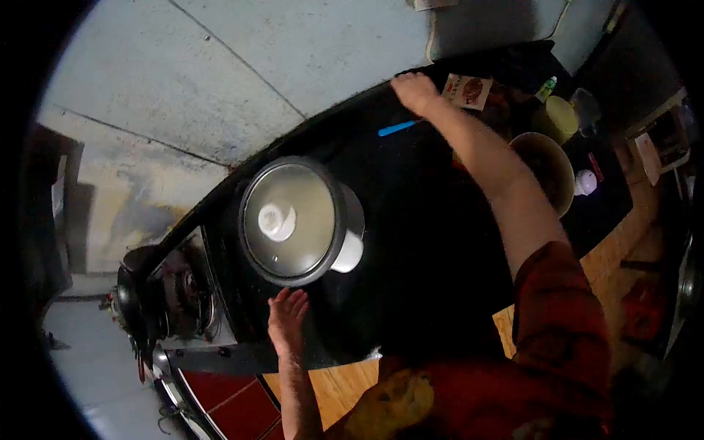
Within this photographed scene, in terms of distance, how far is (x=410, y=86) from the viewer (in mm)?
361

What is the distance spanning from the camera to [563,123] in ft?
1.046

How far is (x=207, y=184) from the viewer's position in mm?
505

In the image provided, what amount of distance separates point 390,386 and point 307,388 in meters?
0.190

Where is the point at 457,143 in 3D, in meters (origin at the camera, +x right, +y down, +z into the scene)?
(0.133, -0.110, 0.299)

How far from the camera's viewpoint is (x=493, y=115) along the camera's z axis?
1.352 ft

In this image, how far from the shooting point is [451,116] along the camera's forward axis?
0.305 meters

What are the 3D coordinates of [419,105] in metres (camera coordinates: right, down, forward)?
(0.093, -0.199, 0.354)

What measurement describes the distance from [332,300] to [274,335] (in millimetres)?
153

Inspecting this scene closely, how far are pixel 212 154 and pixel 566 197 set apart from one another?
2.449 feet

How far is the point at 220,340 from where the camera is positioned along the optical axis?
0.445 metres

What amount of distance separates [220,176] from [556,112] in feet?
2.735

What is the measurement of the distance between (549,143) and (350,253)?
40.6cm

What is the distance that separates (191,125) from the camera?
0.302 meters

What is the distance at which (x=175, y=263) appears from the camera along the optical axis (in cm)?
46.4

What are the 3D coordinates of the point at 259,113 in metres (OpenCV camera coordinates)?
(-0.218, -0.213, 0.387)

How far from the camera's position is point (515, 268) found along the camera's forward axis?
0.193 metres
